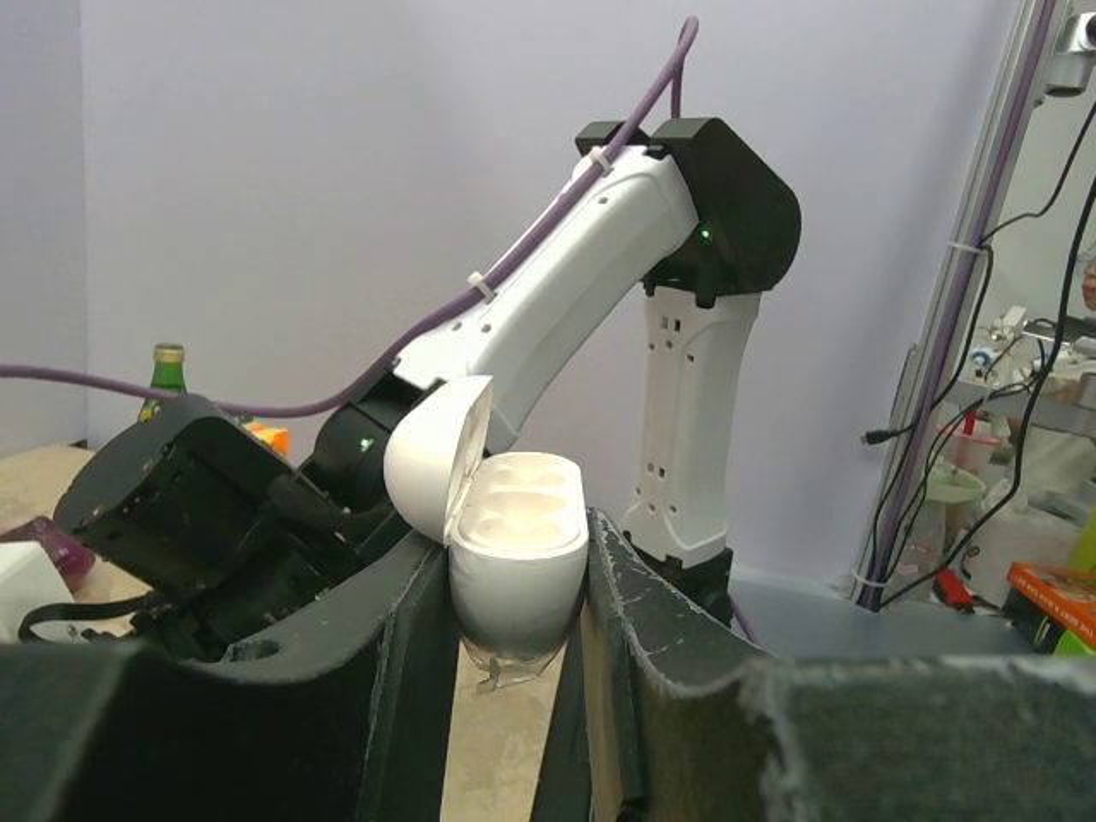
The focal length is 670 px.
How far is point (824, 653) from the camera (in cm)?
66.0
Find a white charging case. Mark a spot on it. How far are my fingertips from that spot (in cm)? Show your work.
Where the fingertips would meet: pixel (521, 526), depth ≈ 14.8 cm
White charging case: pixel (507, 512), depth ≈ 12.1 cm
Forward = object depth - fingertip depth = 12.1 - 14.8 = -2.7 cm
Right of the fingertips ≈ -0.1 cm
Down from the fingertips ≈ -0.7 cm
Total distance = sqrt(forward^2 + right^2 + down^2) = sqrt((-2.7)^2 + (-0.1)^2 + (-0.7)^2) = 2.8 cm
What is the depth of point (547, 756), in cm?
47.8
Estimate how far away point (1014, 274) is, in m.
0.714
